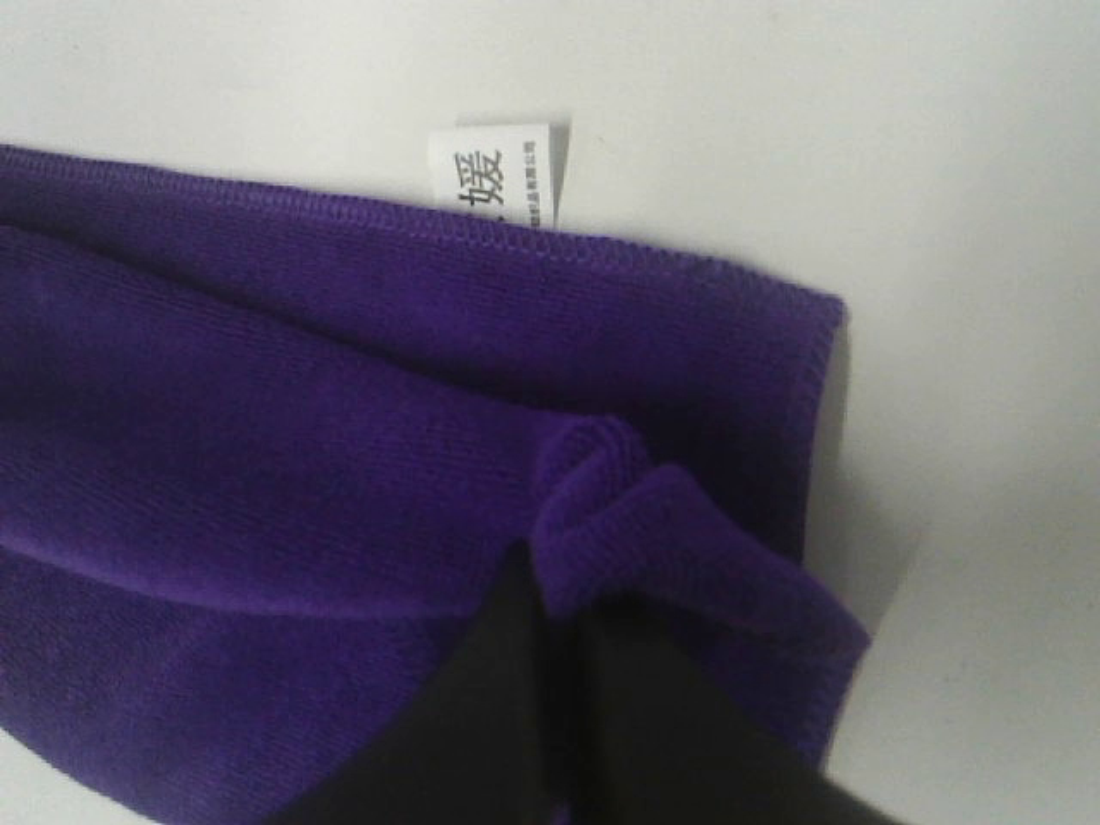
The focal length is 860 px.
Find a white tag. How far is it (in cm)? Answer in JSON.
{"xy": [501, 172], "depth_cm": 15.4}
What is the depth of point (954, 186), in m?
0.138
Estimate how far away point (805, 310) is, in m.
0.137
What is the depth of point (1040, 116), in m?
0.134
